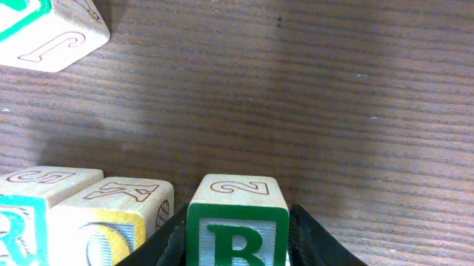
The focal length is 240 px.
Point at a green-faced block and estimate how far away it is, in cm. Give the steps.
Location: (238, 210)
Edges: (187, 220), (288, 220)
Apparent size = 288 - 187 = 101 px
Real size ≈ 3.0 cm
Distance = focal length · real size / apparent size = 240 · 3.0 / 101 = 7.1 cm
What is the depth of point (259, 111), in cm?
9.7
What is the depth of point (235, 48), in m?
0.09
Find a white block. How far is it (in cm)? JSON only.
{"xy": [53, 29], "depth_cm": 7.2}
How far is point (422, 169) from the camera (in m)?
0.10
